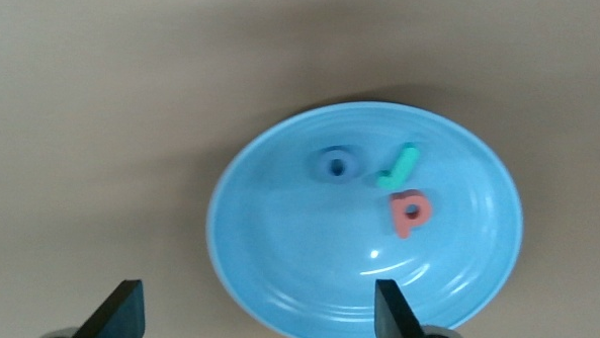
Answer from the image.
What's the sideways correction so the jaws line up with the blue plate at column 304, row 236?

Approximately 0.9 in to the right.

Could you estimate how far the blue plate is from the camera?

It's about 10.7 in away.

